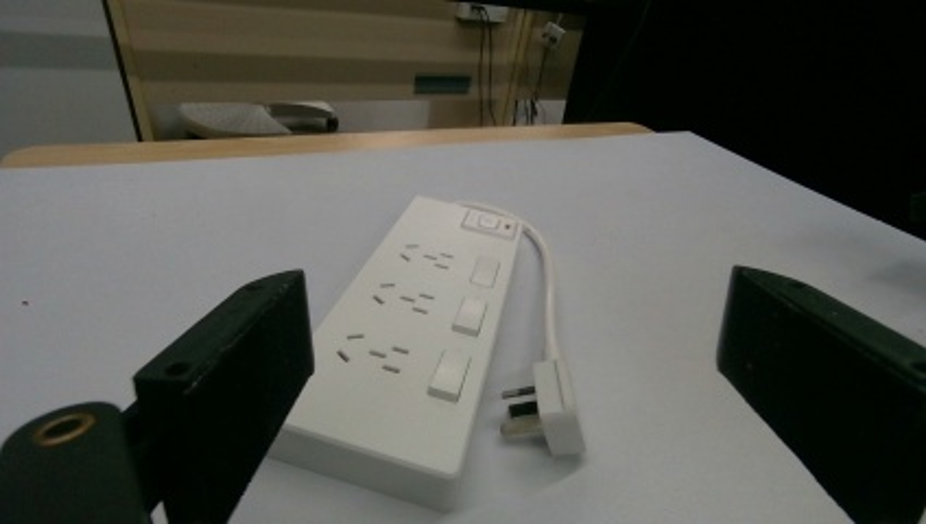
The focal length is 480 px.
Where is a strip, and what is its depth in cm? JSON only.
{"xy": [409, 332], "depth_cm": 23.9}
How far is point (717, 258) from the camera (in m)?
0.404
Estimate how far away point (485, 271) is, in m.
0.293
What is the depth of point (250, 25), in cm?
125.3
